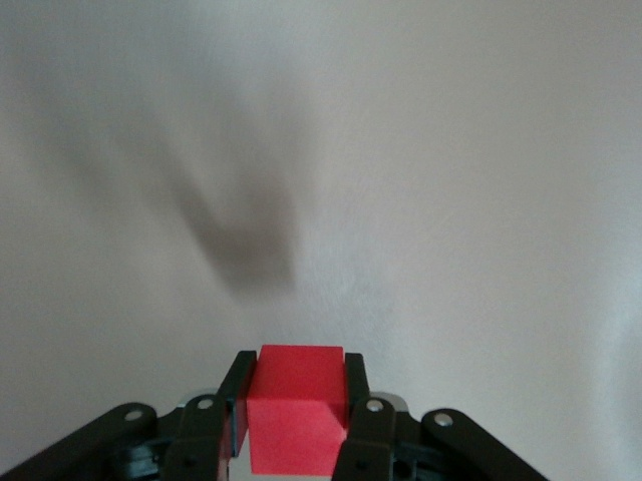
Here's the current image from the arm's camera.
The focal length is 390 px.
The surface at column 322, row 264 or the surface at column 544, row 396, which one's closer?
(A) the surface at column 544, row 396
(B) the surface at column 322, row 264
B
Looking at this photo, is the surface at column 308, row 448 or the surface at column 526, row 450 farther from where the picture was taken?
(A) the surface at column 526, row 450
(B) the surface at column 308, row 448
A
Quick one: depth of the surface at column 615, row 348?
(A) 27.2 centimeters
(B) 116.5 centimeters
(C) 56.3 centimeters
A
